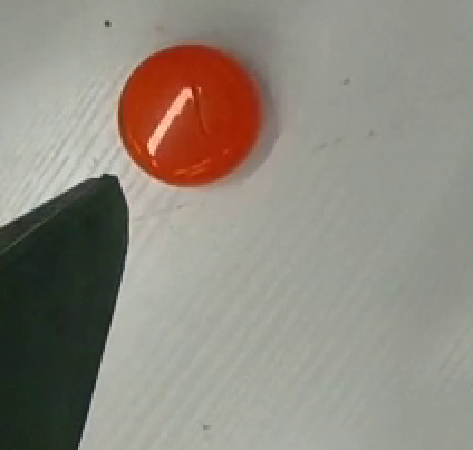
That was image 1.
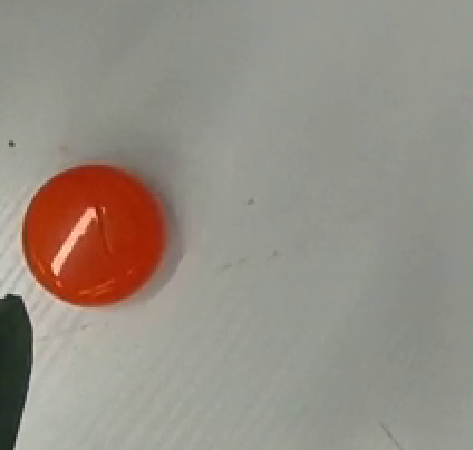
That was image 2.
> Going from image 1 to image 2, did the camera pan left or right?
right
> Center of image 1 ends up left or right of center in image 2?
left
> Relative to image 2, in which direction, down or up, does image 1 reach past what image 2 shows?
down
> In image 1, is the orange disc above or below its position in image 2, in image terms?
above
